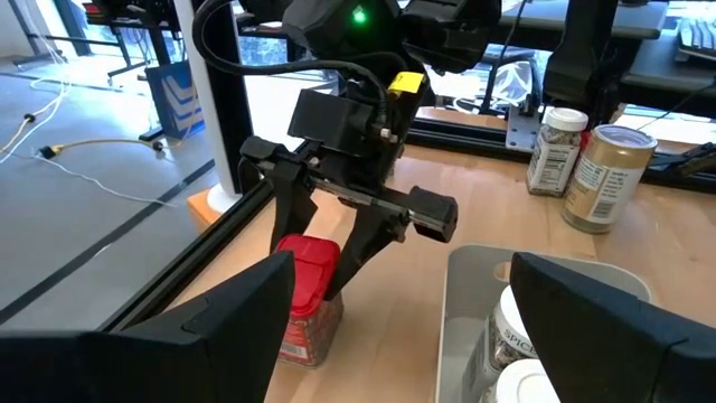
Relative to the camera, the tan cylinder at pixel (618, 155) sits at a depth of 0.361 m.
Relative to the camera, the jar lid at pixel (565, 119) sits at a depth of 0.420 m.
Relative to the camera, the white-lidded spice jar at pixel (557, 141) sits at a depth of 0.433 m.
